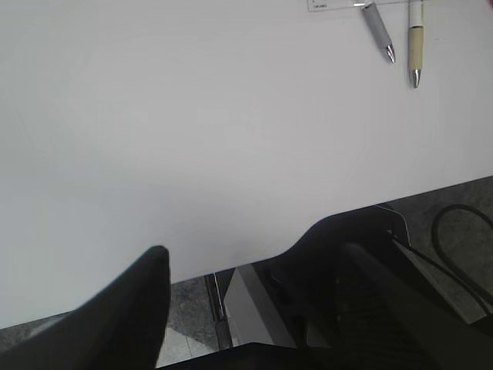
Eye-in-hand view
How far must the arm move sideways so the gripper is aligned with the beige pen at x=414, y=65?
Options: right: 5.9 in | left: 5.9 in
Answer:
right: 5.9 in
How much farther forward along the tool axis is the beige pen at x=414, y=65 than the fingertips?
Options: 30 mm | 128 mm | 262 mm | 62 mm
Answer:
262 mm
